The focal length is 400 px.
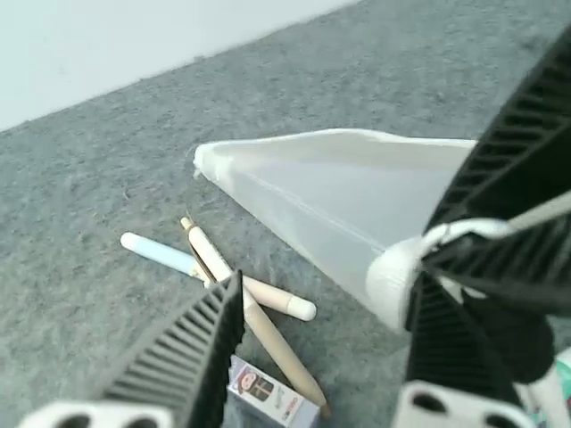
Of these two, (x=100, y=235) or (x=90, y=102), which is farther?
(x=90, y=102)

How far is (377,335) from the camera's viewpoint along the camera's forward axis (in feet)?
0.653

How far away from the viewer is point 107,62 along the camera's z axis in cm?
37.8

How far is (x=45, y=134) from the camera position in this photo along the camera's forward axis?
0.334 meters

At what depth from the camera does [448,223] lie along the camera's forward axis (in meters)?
0.098

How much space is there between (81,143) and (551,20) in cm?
40.5

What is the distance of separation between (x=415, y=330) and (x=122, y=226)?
0.216 meters

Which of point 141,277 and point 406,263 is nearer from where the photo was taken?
point 406,263

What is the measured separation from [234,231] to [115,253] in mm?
75

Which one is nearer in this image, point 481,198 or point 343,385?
point 481,198

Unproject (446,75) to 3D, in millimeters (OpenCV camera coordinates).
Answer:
(126, -109, 315)

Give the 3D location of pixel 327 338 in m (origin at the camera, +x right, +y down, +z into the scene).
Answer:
(0.022, 0.061, 0.201)

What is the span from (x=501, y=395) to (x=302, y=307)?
5.36 inches

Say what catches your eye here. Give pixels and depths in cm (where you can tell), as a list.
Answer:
- eraser [268, 399]: 18.3 cm
- pouch [348, 191]

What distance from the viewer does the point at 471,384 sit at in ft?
0.245

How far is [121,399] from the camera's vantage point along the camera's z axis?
0.251 feet

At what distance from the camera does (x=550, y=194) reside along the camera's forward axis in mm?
86

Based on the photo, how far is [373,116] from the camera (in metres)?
0.296
